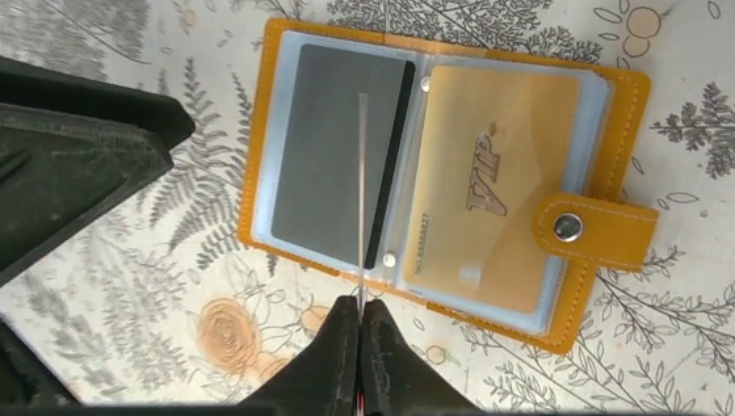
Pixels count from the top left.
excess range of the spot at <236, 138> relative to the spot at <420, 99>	50 millimetres
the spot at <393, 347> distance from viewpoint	104 millimetres
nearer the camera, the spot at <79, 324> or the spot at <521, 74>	the spot at <521, 74>
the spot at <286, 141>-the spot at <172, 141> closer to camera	the spot at <172, 141>
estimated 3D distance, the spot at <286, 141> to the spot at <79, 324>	195 millimetres
